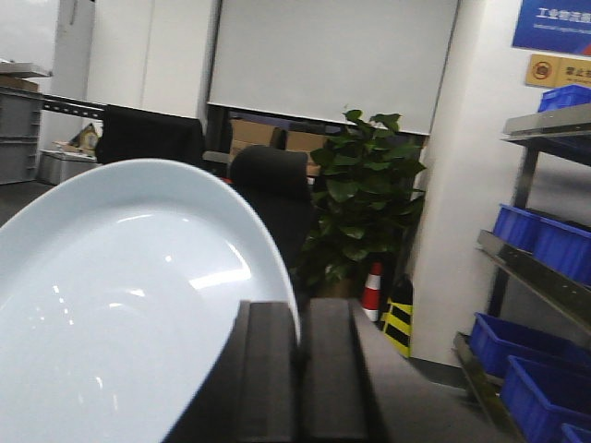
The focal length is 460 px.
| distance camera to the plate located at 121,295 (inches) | 8 |
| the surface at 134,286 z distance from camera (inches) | 8 |
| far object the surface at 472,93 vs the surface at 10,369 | surface at 472,93 |
